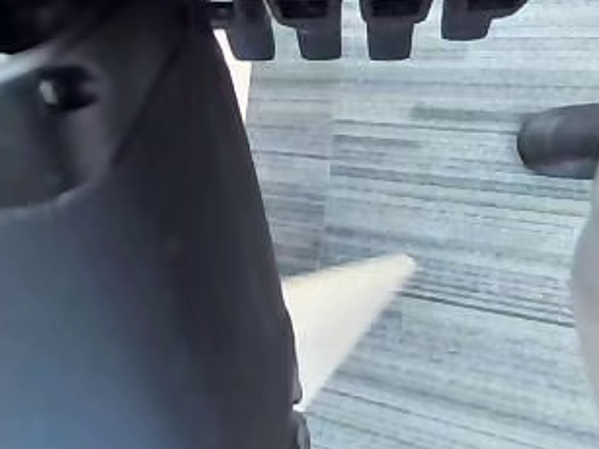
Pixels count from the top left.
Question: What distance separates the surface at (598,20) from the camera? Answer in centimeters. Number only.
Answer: 53.3

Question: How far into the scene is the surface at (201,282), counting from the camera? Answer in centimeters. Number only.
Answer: 6.4

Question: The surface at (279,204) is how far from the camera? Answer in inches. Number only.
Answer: 27.4

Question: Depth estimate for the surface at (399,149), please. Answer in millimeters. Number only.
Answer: 629

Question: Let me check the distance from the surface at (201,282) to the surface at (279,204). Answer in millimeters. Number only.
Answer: 633

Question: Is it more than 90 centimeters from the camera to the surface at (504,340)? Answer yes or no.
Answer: No

